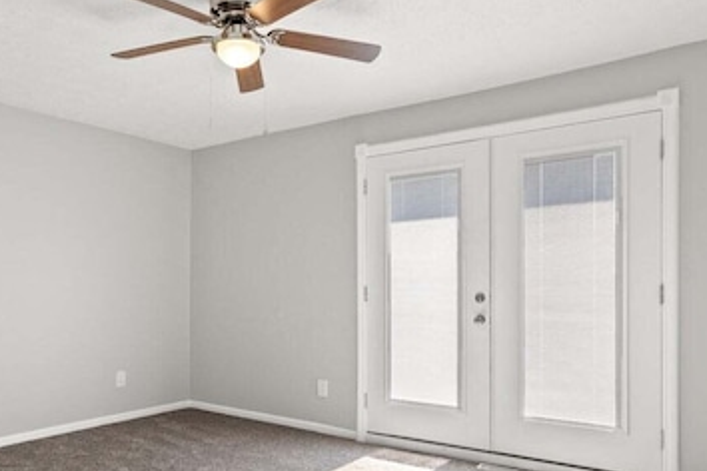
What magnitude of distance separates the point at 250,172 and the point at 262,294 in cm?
102

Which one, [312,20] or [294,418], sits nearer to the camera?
[312,20]

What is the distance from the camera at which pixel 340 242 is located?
15.2ft

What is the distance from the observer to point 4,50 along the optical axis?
3.27 metres

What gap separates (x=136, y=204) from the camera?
5050 mm

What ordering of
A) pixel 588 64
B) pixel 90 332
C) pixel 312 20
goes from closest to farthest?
pixel 312 20, pixel 588 64, pixel 90 332

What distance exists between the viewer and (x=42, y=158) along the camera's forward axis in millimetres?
4380

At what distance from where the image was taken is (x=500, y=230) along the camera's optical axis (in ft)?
13.0

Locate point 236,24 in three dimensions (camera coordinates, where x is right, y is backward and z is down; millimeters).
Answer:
(-495, -2640, -866)

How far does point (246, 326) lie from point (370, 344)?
1.19m

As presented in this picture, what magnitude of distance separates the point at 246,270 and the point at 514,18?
288 cm

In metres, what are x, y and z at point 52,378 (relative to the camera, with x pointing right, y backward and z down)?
(-2.22, -4.31, 1.05)

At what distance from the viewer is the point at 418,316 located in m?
4.25

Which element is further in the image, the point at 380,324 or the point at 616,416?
the point at 380,324

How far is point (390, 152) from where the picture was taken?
444 cm

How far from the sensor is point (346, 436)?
4460 millimetres

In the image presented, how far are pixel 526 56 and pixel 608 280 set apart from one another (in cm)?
131

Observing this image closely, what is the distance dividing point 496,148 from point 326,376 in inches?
79.1

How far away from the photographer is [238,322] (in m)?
5.12

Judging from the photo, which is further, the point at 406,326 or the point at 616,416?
the point at 406,326

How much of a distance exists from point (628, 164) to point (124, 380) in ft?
12.7

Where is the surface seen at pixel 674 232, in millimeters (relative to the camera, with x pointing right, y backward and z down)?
(1645, -3438, 1)

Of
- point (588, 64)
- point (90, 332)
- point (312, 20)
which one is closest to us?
point (312, 20)
